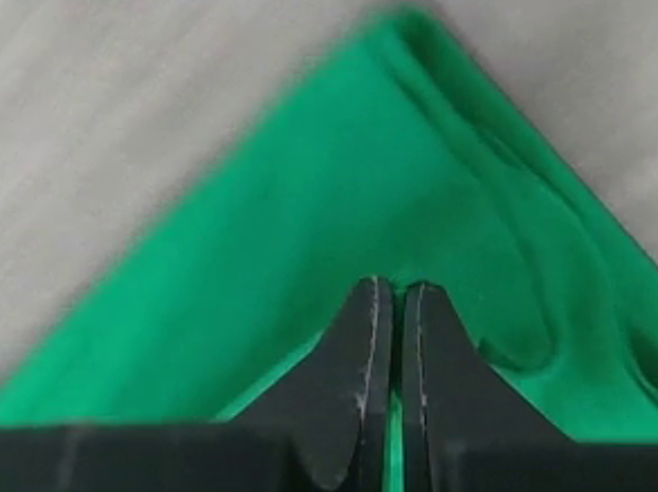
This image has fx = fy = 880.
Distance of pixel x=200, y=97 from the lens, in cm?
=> About 22.1 cm.
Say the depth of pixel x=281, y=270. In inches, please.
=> About 8.8 in.
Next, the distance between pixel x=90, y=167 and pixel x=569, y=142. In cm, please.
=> About 12.8 cm.
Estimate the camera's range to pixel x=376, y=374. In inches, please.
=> About 4.0 in.
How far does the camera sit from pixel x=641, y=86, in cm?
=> About 17.9 cm.
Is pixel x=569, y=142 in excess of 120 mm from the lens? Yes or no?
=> Yes.
